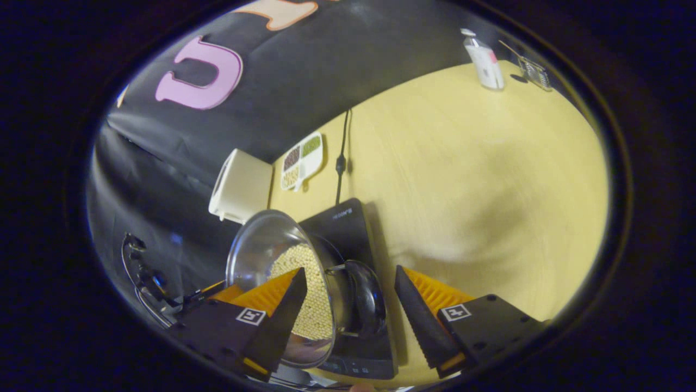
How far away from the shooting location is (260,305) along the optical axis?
79mm

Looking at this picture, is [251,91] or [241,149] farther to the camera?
[241,149]

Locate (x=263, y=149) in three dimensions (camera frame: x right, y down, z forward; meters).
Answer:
(-0.287, -0.192, 0.517)

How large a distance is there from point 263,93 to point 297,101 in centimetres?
9.8

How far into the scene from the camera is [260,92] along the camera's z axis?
0.321 metres

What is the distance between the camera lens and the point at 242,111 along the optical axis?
1.163 feet

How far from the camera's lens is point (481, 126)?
206 millimetres

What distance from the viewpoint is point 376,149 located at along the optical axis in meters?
0.328

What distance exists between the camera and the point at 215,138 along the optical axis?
1.330 feet

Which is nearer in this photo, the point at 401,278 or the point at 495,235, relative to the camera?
the point at 401,278

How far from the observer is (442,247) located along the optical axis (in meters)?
0.197

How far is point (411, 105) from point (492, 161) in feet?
0.743

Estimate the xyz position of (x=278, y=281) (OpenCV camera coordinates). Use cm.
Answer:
(-5.5, 7.2, 11.5)

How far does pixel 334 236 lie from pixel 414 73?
47.6 centimetres

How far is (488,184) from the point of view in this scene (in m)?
0.182

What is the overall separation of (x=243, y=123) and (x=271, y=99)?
0.402ft

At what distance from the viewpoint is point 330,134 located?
1.432ft

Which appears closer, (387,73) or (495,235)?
(495,235)

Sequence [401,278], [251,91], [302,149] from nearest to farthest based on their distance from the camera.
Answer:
[401,278], [251,91], [302,149]

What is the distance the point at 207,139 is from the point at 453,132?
66.5 centimetres

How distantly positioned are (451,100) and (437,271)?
357mm

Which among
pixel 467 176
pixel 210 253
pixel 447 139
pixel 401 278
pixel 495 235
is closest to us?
pixel 401 278

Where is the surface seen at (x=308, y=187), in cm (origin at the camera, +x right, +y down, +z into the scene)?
(-9.6, -3.6, 40.9)
